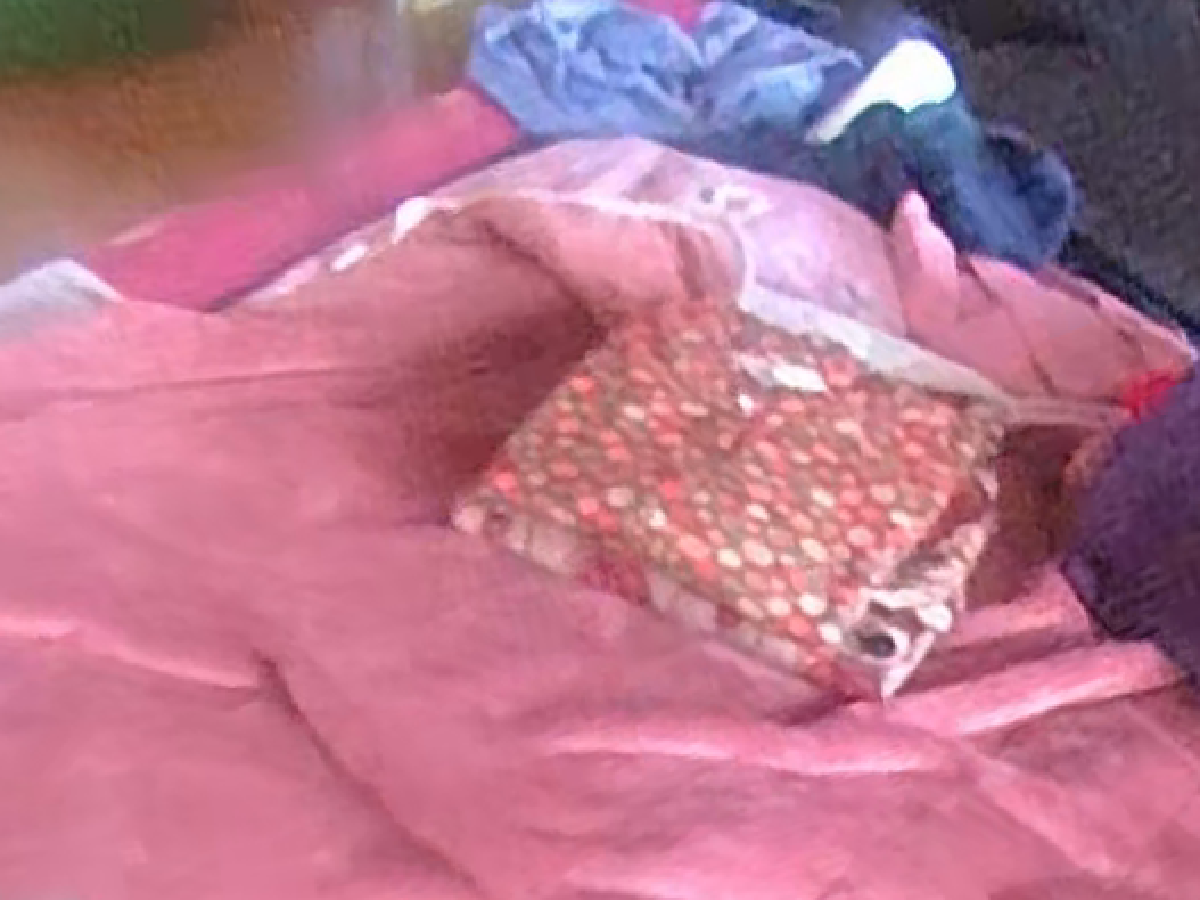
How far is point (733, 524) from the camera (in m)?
0.962
